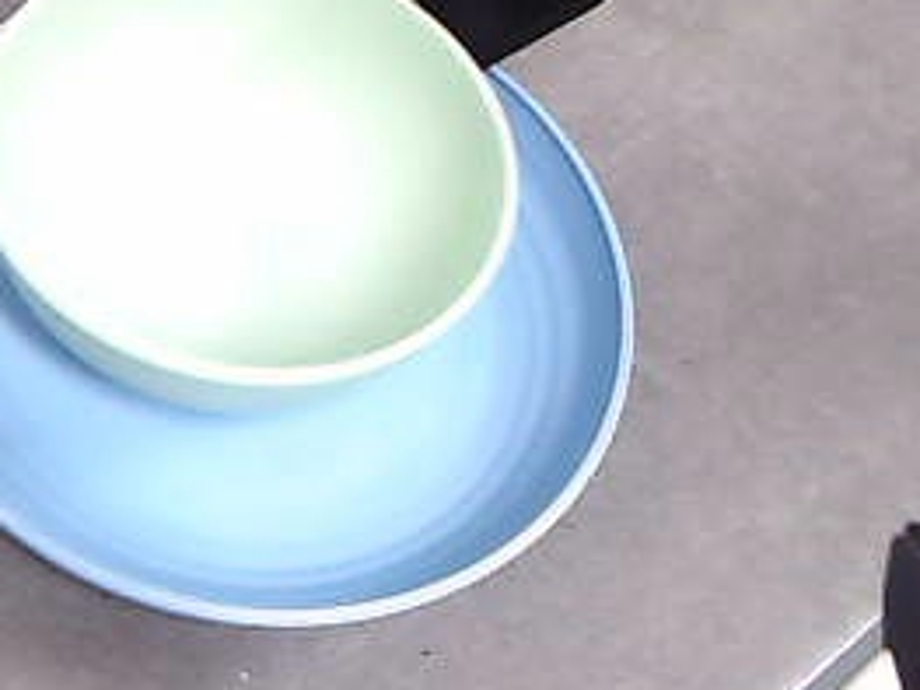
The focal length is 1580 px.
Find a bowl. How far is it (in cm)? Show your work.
Location: (246, 176)
Opposite edges: (6, 264), (472, 64)
Size in pixels = sqrt((472 - 6)**2 + (264 - 64)**2) = 507 px
True size ~ 13.4 cm
Depth = focal length * true size / size in pixels = 1580 * 13.4 / 507 = 41.8 cm
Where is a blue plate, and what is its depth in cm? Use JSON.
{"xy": [376, 495], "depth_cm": 39.8}
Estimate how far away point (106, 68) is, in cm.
42.1
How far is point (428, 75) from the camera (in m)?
0.43
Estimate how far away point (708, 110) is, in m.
0.50
